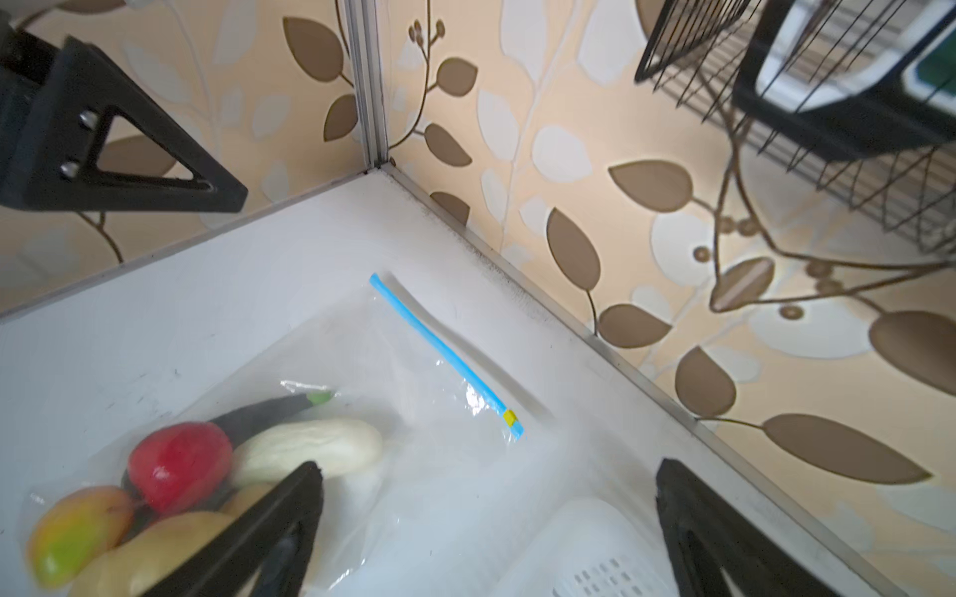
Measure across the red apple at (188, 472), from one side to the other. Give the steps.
True size ≈ 6.0 cm
Edge pixels: (159, 429), (205, 497)
Apparent size = √((205 - 159)² + (497 - 429)²) = 82 px
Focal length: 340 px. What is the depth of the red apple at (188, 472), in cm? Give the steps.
Distance from the camera = focal length · true size / apparent size = 340 · 6.0 / 82 = 24.9 cm
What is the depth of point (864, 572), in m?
0.36
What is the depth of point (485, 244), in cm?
57.1
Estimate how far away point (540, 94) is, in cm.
37.6
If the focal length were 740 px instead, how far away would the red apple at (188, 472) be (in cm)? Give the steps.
Distance from the camera = focal length · true size / apparent size = 740 · 6.0 / 82 = 54.1 cm
